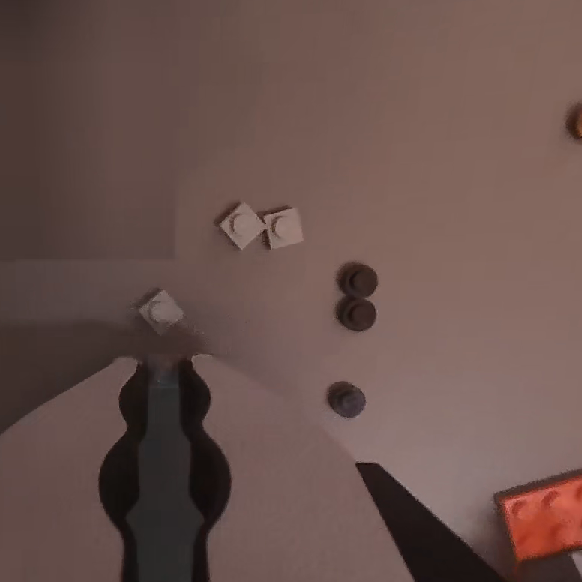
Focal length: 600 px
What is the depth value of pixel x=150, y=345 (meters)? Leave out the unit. 0.150
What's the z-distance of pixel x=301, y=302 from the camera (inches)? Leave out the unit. 6.2
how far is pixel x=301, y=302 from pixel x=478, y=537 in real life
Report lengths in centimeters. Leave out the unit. 7.7
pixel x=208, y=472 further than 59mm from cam yes
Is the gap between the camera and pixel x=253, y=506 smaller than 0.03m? no
